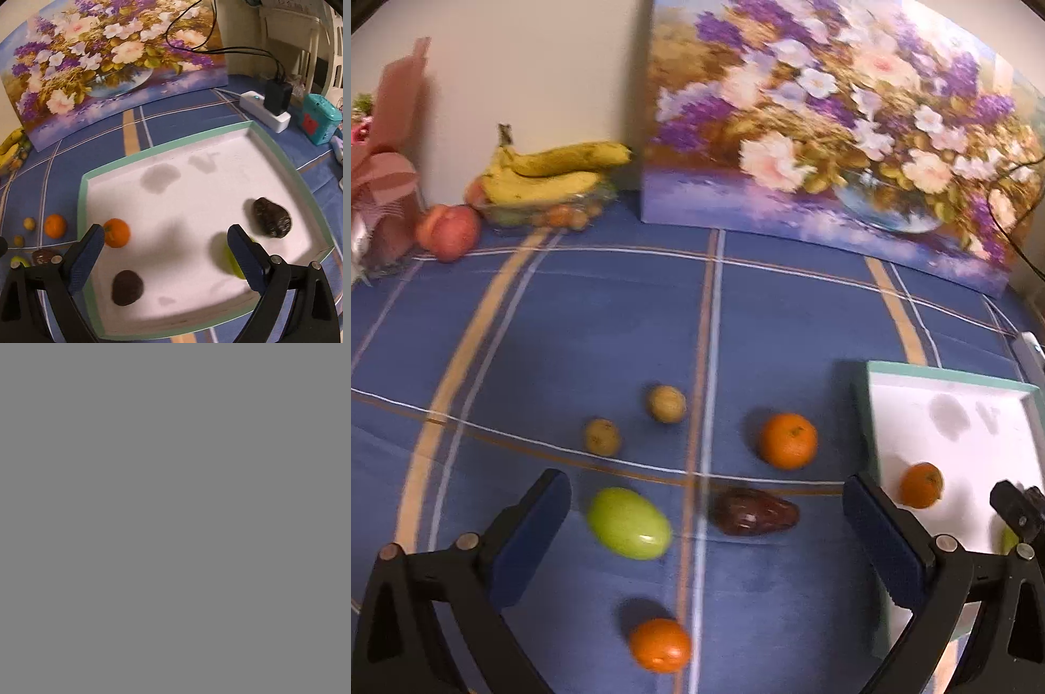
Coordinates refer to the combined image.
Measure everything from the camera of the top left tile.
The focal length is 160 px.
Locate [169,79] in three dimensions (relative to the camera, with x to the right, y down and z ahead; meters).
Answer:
(-0.003, -0.227, 0.352)

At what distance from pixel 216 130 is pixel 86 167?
0.237 meters

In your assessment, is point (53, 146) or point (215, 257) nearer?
point (215, 257)

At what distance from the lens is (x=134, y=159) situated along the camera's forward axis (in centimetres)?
23.5

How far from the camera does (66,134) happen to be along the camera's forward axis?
0.365 meters

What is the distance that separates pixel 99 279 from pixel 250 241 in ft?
0.593

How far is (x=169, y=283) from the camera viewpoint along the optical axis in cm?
14.6

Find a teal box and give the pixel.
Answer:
(321, 121)

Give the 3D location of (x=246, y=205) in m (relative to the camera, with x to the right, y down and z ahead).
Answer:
(0.095, 0.042, 0.186)

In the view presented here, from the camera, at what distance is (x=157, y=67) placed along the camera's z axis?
0.329m

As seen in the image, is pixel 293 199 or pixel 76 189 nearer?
pixel 293 199

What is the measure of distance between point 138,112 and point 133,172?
0.593ft

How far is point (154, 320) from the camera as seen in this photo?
4.74 inches

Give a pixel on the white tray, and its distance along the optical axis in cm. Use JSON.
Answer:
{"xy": [83, 190], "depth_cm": 21.3}

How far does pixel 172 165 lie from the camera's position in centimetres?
24.3

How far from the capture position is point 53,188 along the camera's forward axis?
0.260m

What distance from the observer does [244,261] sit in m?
0.076

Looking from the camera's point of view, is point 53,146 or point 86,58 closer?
point 86,58

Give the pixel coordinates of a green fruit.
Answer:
(234,261)

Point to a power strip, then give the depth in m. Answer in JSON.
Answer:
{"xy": [266, 110], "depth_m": 0.266}

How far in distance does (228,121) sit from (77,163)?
0.311 meters
